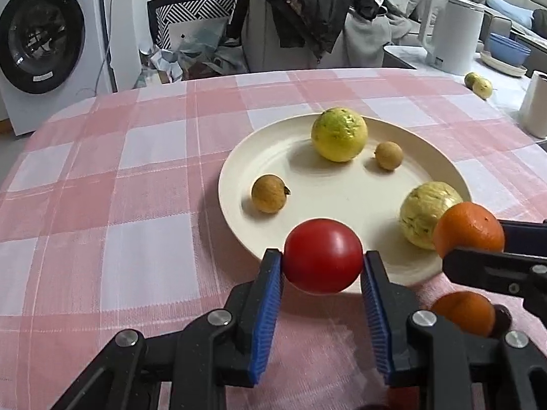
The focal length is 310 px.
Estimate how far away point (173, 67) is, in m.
1.162
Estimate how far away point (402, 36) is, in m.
1.241
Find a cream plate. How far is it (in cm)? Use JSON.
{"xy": [360, 195], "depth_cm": 25.7}
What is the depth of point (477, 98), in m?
0.465
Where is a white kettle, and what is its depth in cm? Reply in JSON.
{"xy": [450, 41], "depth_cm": 77.2}
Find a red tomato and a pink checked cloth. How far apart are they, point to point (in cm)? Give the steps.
Red tomato: at (323, 257), depth ≈ 11.0 cm
Pink checked cloth: at (106, 234), depth ≈ 20.0 cm
Gap across the image ≈ 16.9 cm
Depth gap = 20.0 - 11.0 = 9.0 cm
Straight-line distance = sqrt(gap across the image^2 + depth gap^2) = sqrt(16.9^2 + 9.0^2) = 19.1 cm
